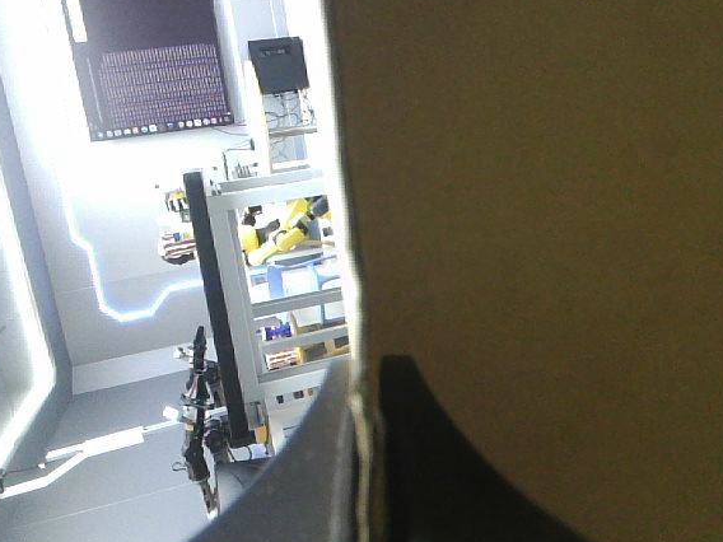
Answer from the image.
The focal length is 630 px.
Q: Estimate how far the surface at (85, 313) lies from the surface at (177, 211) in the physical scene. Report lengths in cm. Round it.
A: Around 162 cm, point to point.
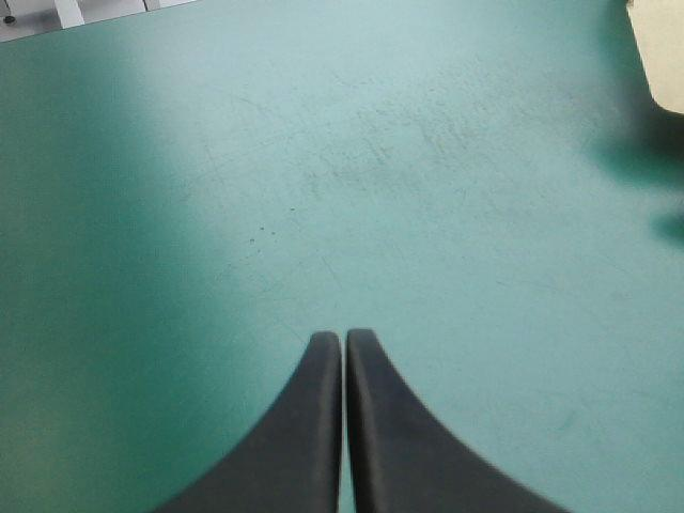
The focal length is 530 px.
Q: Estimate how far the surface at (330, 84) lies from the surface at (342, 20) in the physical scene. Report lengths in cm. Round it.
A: Around 13 cm, point to point.
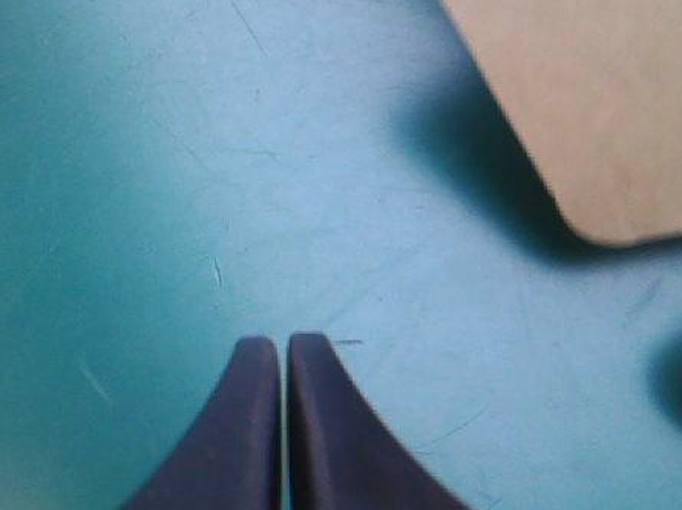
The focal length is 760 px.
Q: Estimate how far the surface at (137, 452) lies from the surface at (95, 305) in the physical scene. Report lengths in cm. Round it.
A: Around 5 cm, point to point.
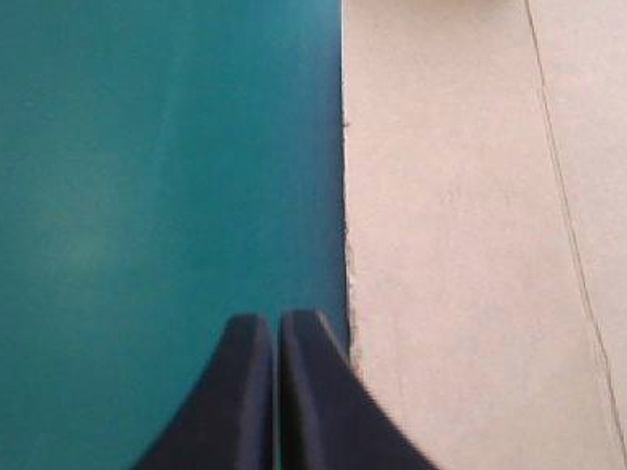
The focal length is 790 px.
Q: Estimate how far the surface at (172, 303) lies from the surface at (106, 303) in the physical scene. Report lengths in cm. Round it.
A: Around 3 cm, point to point.
